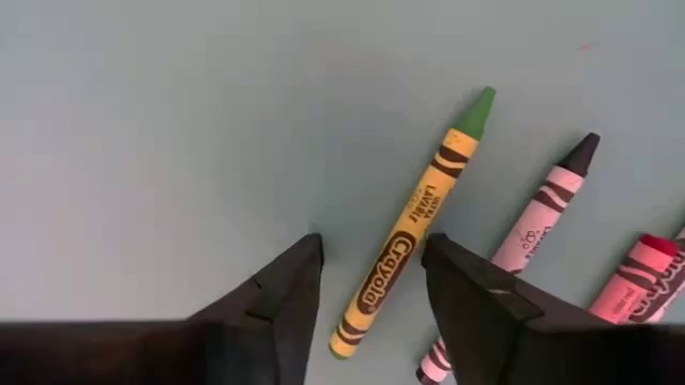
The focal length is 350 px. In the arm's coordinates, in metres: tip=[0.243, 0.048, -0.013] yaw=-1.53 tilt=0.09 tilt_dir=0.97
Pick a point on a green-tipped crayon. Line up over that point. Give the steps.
Green-tipped crayon: at (412, 227)
Spot straight below the gripper: (374, 249)
Offset right in the image ≈ 0.009 m
Offset up in the image ≈ 0.012 m
Image right, in the arm's axes = (cos(yaw), sin(yaw)) = (cos(-1.53), sin(-1.53)) = (0.041, -0.999)
Image up, in the arm's axes = (-sin(yaw), cos(yaw)) = (0.999, 0.041)
Move = offset right · image right + offset up · image up = 0.009 · (0.041, -0.999) + 0.012 · (0.999, 0.041) = (0.012, -0.008) m
Goal = tip + move = (0.243, 0.048) + (0.012, -0.008) = (0.255, 0.040) m
Length of the move = √(0.012² + (-0.008)²) = 0.014 m
Lined up already (within 0.02 m)? 0.014 < 0.02, so yes
